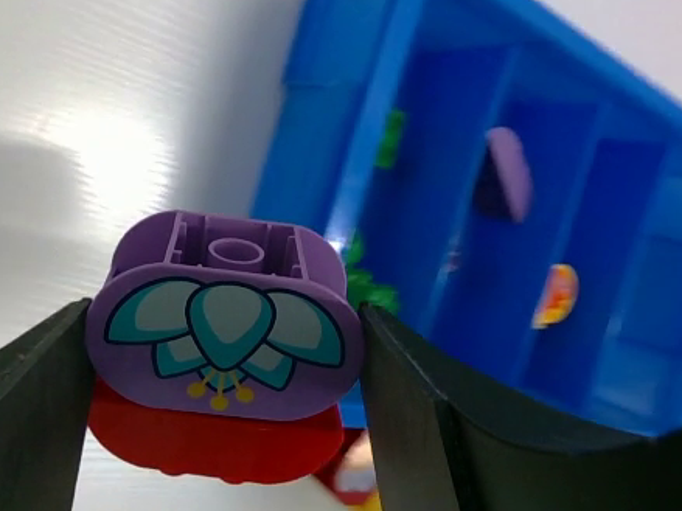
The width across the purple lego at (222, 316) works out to 0.06 metres.
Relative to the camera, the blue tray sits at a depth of 0.31 metres.
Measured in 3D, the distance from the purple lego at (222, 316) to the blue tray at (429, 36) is 0.24 metres.
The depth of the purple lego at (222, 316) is 0.13 metres.
